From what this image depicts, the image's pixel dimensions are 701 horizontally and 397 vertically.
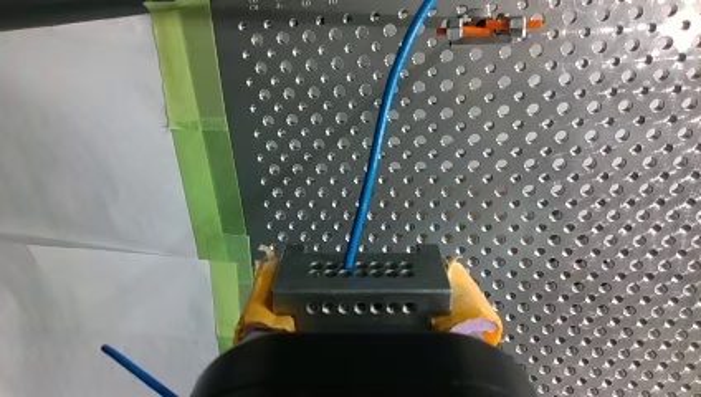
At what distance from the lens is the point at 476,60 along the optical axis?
1.150 ft

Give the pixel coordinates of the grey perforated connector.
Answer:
(361, 278)

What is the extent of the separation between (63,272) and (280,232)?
0.780 ft

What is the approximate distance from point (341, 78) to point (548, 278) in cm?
22.6

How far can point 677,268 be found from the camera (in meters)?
0.376

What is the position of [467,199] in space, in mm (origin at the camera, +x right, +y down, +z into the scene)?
(89, -10, 387)

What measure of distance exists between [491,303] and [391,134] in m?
0.164

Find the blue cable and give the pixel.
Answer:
(376,149)

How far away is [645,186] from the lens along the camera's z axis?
0.364 m

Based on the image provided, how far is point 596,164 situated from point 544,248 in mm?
74

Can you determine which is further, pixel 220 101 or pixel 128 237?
pixel 128 237

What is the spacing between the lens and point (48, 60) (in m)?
0.414

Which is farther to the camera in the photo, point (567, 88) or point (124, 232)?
point (124, 232)

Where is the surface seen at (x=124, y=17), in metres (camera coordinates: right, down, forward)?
(-0.177, -0.152, 0.390)

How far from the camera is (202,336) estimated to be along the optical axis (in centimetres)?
48.8

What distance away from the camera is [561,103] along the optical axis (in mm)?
351

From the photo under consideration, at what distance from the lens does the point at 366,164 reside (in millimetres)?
393

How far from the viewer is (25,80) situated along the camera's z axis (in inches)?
16.74

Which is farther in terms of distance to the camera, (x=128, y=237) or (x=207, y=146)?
(x=128, y=237)
